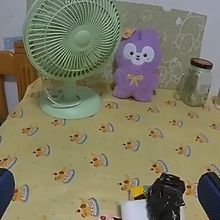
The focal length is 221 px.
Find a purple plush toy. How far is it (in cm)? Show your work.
Location: (136, 66)
Edge pixels: (115, 62), (158, 66)
Span in pixels = sqrt((158 - 115)**2 + (66 - 62)**2) = 43 px
True span ~ 12.9 cm
Depth = focal length * true span / span in pixels = 221 * 12.9 / 43 = 66.3 cm
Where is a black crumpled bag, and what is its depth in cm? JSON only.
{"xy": [165, 209], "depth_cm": 24.6}
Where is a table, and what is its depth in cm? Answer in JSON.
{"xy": [88, 143], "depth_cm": 46.7}
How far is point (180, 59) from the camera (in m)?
0.703
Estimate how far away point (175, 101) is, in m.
0.674
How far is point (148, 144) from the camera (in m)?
0.475
